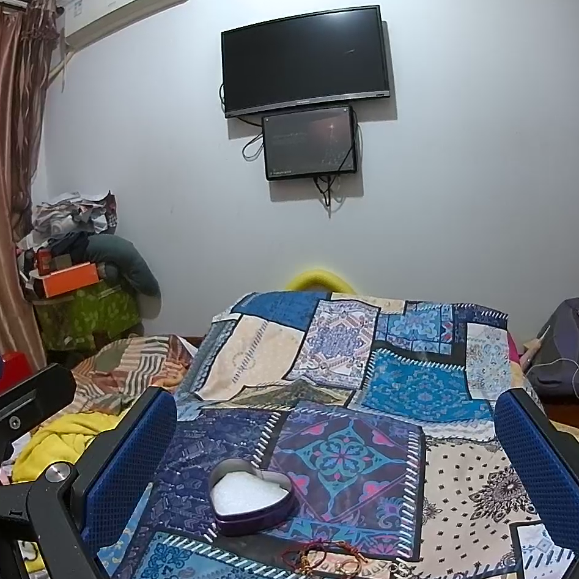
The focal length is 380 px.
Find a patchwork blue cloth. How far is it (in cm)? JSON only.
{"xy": [423, 327], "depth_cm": 92.2}
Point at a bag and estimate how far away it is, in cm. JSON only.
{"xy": [562, 368], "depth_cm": 130.4}
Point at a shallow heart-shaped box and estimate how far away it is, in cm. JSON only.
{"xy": [263, 518], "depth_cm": 34.5}
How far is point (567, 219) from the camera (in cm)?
147.0
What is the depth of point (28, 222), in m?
1.708
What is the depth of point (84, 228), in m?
1.589
